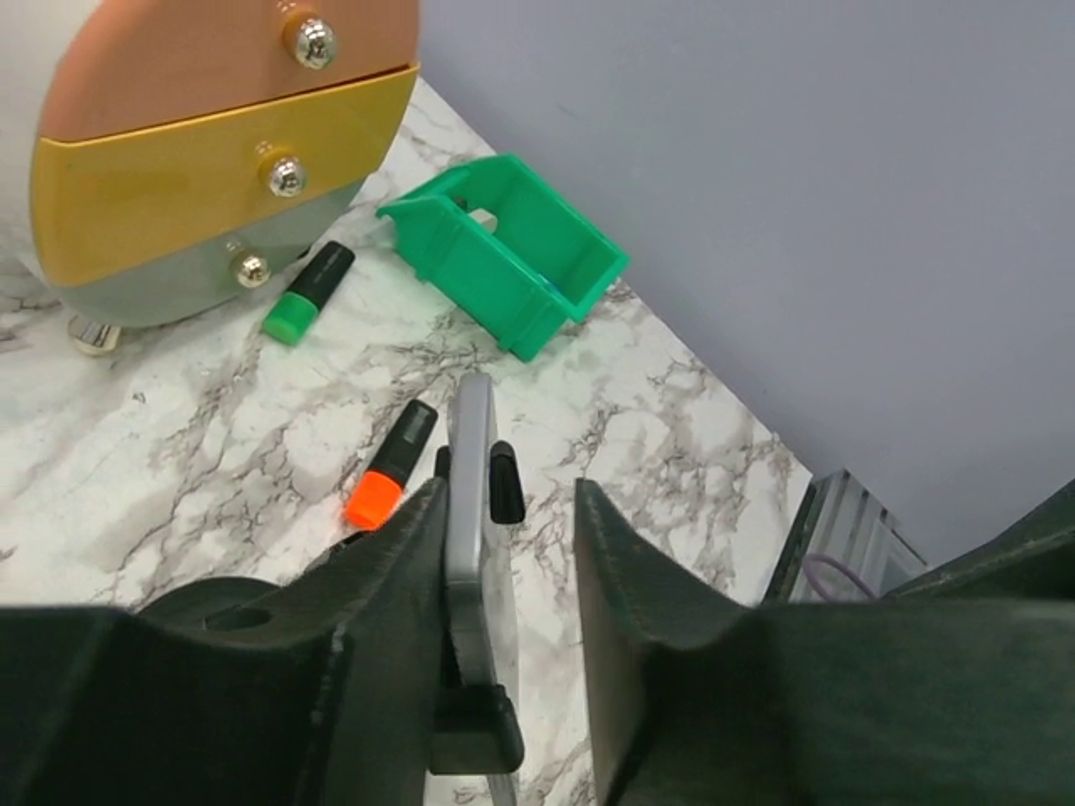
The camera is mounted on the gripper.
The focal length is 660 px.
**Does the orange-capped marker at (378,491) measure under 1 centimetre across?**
no

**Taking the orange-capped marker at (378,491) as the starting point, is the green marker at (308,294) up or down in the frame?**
up

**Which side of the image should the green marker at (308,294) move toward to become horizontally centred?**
right

